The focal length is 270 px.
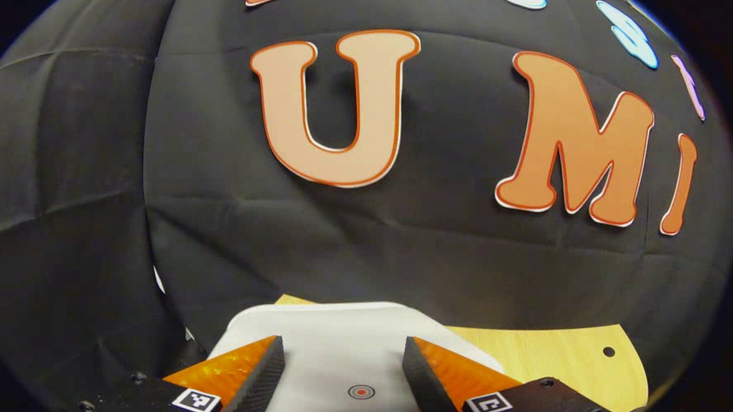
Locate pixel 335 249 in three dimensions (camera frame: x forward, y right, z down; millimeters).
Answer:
(588, -70, 112)

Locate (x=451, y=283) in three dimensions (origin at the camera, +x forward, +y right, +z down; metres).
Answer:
(0.544, 0.193, 0.194)

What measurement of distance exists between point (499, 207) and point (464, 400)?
1.438 feet

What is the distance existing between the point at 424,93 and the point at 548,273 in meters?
0.495

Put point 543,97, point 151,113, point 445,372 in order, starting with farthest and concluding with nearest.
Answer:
1. point 151,113
2. point 543,97
3. point 445,372

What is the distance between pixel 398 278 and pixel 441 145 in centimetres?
34.0

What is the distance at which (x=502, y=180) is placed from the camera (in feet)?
1.406

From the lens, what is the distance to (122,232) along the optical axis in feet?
1.435

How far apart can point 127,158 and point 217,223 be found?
1.034 feet

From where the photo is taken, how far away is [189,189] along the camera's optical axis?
53.1 cm

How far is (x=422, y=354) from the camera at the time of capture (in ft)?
0.397

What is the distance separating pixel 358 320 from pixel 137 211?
0.637 meters

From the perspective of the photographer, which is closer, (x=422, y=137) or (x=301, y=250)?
(x=422, y=137)

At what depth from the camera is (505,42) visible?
1.109 ft

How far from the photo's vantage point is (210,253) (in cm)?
60.5

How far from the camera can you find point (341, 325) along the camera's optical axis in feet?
0.808

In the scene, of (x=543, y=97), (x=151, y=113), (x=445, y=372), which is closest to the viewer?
(x=445, y=372)

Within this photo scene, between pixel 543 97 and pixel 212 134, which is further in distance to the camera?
pixel 212 134

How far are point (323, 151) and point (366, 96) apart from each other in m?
0.147

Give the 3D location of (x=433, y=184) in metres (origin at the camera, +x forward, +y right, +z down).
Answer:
(0.471, 0.123, -0.046)

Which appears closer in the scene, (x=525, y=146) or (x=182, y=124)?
(x=525, y=146)

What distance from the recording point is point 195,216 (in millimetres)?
553

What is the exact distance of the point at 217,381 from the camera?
3.00 inches
